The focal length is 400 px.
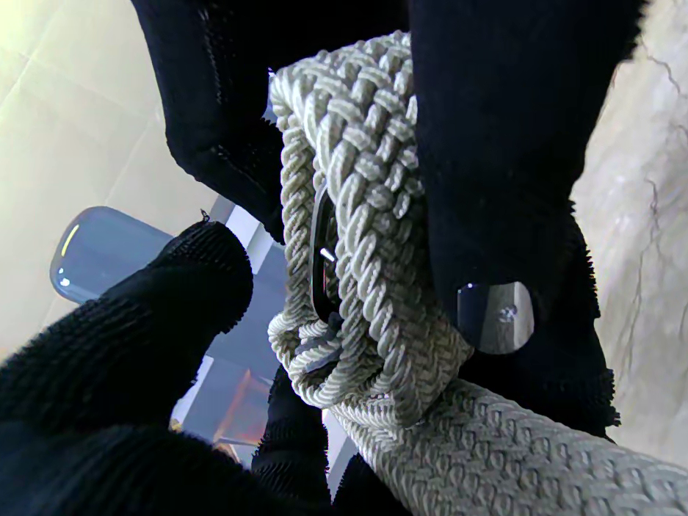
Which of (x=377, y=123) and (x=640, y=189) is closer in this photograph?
(x=377, y=123)

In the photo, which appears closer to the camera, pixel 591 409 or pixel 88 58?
pixel 591 409

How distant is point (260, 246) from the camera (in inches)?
14.91

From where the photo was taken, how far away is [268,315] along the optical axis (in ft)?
1.25

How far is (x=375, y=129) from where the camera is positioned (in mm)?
64

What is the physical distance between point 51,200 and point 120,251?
0.223 feet

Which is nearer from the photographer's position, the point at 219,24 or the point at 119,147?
the point at 219,24

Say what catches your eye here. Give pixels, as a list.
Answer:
- straight length (507, 456)

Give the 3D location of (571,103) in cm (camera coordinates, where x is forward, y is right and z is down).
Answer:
(4.7, 2.8, -1.9)

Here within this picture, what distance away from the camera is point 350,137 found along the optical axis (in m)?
0.07

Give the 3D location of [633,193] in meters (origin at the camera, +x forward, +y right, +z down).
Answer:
(0.288, 0.220, -0.049)

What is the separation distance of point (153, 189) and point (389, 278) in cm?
34.7

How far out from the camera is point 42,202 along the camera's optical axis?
350 millimetres

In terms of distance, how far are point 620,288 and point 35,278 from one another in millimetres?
445

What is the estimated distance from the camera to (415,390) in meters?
0.08

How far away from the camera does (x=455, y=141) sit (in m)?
0.05

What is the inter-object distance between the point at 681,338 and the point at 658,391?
3.1 centimetres

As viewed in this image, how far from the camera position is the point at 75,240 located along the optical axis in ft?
1.14
